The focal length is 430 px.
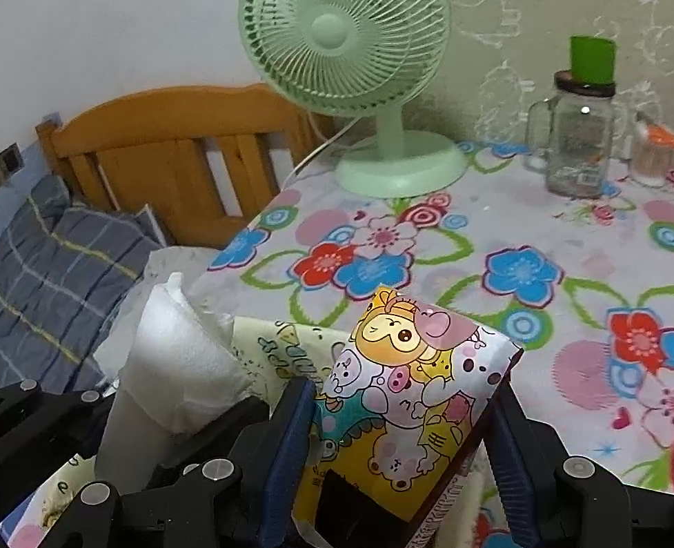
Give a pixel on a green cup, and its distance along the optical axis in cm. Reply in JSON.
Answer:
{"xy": [594, 60], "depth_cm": 33.5}

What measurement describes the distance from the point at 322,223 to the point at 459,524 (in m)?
0.383

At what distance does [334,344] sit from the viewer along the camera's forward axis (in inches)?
8.29

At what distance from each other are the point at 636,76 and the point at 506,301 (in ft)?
1.272

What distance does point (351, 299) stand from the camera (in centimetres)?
37.5

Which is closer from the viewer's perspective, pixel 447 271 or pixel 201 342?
pixel 201 342

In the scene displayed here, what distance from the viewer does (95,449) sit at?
11.4 cm

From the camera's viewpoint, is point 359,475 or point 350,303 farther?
point 350,303

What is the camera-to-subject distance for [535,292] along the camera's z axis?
1.098 ft

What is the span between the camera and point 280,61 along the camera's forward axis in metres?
0.392

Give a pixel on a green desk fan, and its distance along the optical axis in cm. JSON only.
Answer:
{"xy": [352, 54], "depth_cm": 35.8}

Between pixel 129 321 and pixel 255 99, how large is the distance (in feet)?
1.309

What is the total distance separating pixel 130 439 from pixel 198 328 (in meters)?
0.041

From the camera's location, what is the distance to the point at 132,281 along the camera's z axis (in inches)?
31.97

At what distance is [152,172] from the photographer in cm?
88.6

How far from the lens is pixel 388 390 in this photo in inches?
4.29

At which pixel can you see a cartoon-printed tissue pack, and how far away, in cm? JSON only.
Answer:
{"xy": [406, 401], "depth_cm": 10.6}

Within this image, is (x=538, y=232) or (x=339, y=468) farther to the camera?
(x=538, y=232)

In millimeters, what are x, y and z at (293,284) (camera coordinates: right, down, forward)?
(-42, 9, 406)

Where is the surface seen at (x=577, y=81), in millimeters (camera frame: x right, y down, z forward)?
(242, -204, 358)
